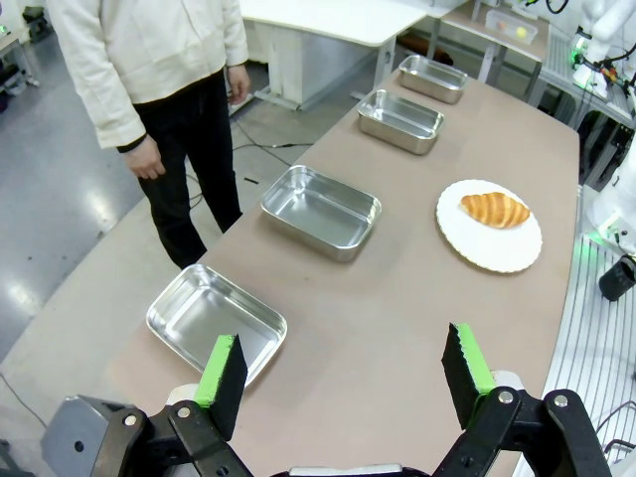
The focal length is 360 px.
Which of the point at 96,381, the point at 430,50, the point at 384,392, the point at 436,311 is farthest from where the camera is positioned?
the point at 430,50

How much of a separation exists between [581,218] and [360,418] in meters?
0.880

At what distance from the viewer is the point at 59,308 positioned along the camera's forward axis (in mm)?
1444

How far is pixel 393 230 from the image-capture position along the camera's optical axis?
64.1 centimetres

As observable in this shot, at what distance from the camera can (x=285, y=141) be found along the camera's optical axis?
2140 millimetres

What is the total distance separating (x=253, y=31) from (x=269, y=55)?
464 millimetres

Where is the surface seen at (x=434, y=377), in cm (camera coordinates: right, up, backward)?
(17.2, -19.6, -48.7)

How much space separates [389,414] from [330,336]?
144 millimetres

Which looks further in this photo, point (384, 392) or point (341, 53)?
point (341, 53)

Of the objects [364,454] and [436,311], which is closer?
[364,454]

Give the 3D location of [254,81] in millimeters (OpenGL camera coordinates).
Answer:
(-483, 1240, -2550)

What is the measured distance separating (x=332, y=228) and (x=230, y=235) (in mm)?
178

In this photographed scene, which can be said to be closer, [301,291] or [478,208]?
[301,291]

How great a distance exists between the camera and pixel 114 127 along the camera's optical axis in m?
0.695

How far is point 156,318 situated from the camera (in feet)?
1.568

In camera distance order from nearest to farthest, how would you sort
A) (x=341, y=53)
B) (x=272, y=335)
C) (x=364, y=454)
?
(x=364, y=454) < (x=272, y=335) < (x=341, y=53)

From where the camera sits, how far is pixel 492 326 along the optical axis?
53.4 centimetres

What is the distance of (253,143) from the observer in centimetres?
212.5

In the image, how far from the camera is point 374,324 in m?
0.535

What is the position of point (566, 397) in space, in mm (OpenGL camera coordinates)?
(74, -46, -82)

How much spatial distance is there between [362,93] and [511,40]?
1285mm

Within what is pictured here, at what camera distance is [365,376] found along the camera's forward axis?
48.8 cm

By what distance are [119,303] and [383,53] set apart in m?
1.635
